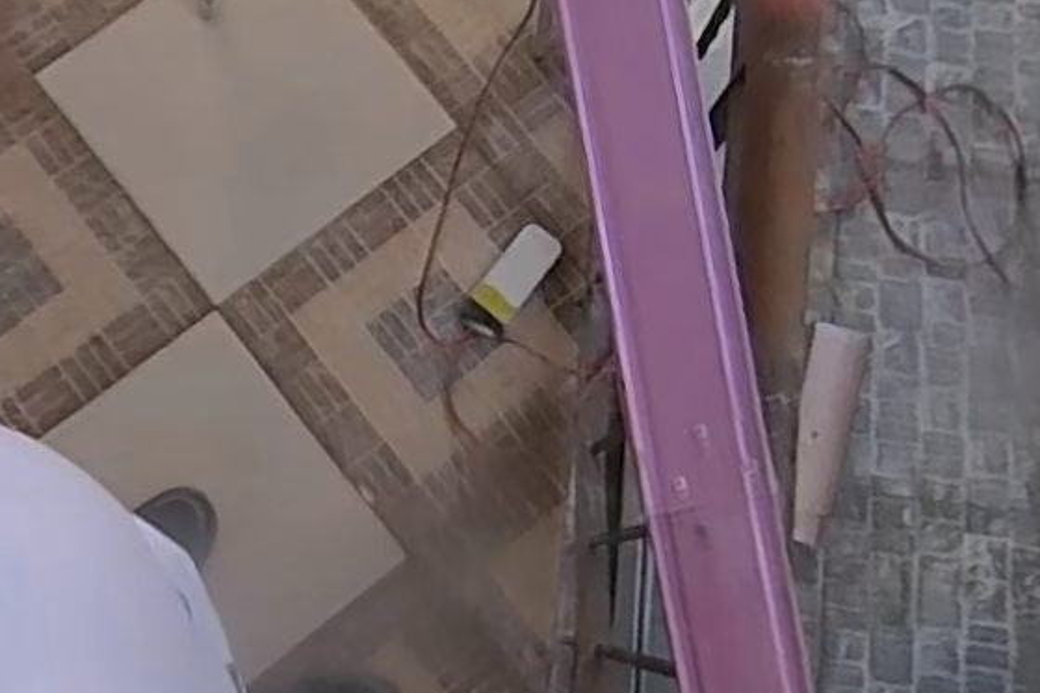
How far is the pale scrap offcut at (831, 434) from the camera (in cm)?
144.9
